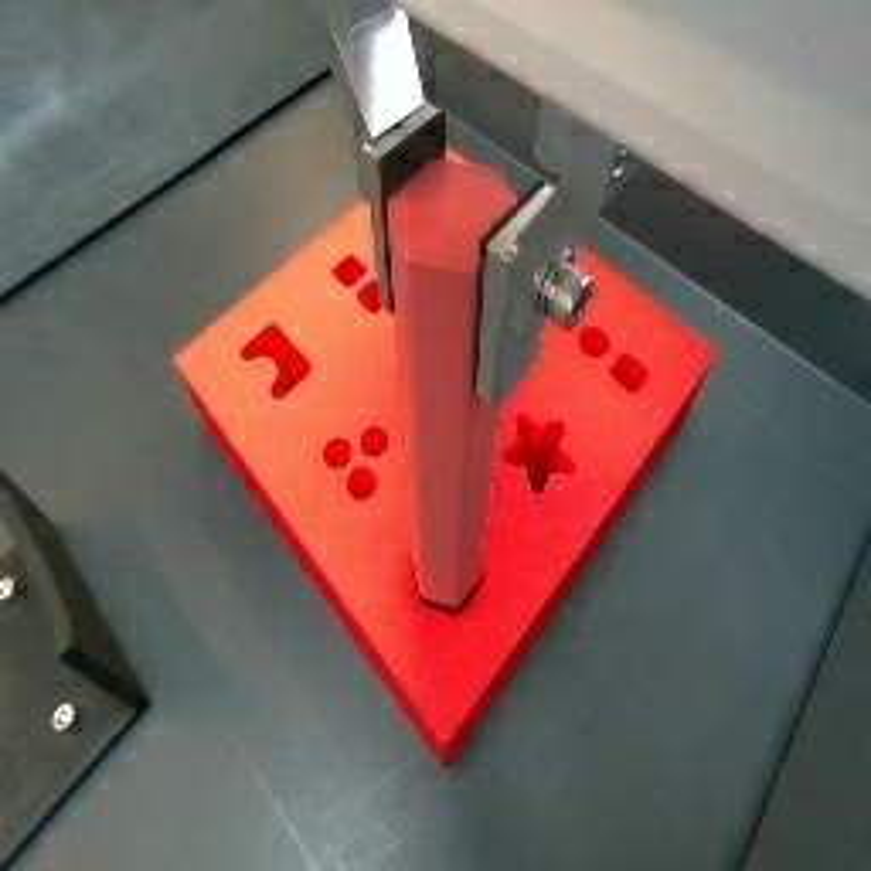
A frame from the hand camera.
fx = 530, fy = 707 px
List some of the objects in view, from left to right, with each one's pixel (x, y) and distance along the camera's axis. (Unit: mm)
- black plastic part: [66, 648]; 219 mm
- red board with holes: [297, 382]; 340 mm
- black plastic part: [818, 814]; 232 mm

